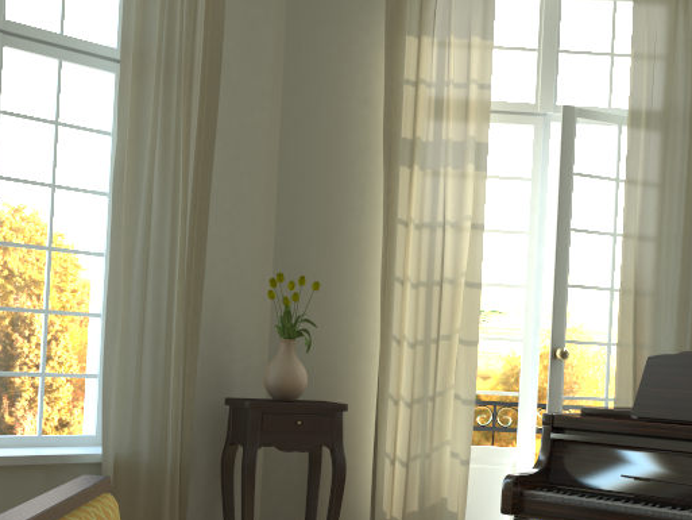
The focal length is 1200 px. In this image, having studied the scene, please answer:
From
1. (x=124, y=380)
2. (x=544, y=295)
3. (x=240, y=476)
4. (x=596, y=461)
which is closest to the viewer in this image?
(x=596, y=461)

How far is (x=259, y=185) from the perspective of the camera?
239 inches

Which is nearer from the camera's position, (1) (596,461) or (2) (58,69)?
(1) (596,461)

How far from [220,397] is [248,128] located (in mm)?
1339

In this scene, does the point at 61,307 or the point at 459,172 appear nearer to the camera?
the point at 61,307

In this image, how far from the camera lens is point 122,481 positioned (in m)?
5.32

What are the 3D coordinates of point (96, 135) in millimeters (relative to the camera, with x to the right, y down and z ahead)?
(-1181, -584, 5778)

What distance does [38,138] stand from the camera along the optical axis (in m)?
5.56

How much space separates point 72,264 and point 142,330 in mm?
574

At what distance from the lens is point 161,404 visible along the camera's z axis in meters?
5.37

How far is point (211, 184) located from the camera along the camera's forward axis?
5.60 metres

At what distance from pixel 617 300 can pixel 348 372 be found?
4.86ft

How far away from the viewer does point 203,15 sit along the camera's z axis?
221 inches

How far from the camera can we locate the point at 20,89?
18.1 ft

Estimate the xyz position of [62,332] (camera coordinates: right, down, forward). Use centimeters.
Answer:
(-132, 34, 562)

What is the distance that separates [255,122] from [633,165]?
1.90 metres

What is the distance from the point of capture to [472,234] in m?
5.95

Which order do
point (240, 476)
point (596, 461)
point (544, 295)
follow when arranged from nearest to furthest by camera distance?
point (596, 461) → point (240, 476) → point (544, 295)

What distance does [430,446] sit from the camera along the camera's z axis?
5893mm

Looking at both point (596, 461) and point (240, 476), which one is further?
point (240, 476)

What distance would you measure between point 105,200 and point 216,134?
2.03 feet

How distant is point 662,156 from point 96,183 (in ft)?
9.11

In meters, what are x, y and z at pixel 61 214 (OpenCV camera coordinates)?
(-1.32, -0.21, 5.63)
